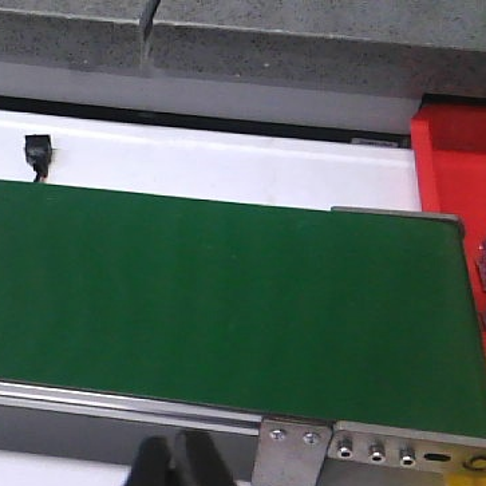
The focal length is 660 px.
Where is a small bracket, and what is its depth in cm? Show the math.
Position in the image: (291, 455)
Endpoints: (255, 450), (324, 460)
Apparent size = √((324 − 255)² + (460 − 450)²) = 70 px
Physical size ≈ 3.4 cm
Distance from the camera = focal length × physical size / apparent size = 660 × 3.4 / 70 = 32.1 cm
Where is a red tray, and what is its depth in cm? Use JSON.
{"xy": [443, 147], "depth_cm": 54.5}
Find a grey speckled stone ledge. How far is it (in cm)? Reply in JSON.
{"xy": [283, 35], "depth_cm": 49.1}
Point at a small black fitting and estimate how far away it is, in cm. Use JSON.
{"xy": [35, 153], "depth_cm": 53.1}
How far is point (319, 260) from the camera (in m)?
0.377
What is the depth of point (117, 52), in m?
0.524
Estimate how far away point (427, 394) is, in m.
0.317
